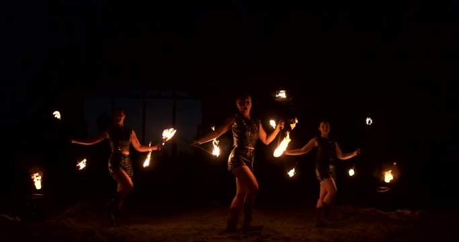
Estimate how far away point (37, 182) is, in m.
8.492
